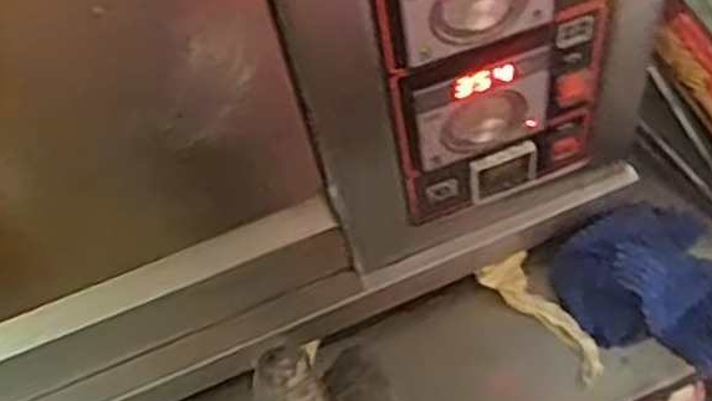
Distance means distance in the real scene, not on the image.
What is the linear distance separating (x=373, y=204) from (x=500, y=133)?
0.357ft

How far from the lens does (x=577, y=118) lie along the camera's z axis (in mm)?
621

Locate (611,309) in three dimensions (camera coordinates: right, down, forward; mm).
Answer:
(209, 89, 710)

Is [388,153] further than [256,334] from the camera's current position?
No

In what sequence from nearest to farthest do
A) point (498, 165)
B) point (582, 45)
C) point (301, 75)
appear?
point (301, 75) < point (582, 45) < point (498, 165)

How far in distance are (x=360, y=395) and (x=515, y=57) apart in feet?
0.786

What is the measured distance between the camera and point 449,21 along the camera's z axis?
0.482 m

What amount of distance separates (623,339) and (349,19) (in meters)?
0.391

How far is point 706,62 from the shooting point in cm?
74.8

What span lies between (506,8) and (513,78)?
0.071 metres

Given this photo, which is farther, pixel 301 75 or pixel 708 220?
pixel 708 220

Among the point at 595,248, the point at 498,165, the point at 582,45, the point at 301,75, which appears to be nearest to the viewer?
the point at 301,75

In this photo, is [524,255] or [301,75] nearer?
[301,75]

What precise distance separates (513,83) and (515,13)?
0.226ft

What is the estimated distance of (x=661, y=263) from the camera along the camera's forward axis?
70.9cm

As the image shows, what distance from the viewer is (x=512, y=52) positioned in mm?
526

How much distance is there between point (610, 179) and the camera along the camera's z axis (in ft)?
2.411

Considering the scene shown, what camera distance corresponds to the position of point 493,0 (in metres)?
0.478

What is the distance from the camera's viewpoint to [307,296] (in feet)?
2.580

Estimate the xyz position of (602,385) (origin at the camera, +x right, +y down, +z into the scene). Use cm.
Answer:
(19.7, 14.8, 70.1)

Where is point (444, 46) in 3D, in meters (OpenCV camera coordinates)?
(0.050, -0.088, 0.497)

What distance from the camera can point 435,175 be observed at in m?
0.620

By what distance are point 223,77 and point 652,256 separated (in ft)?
1.334
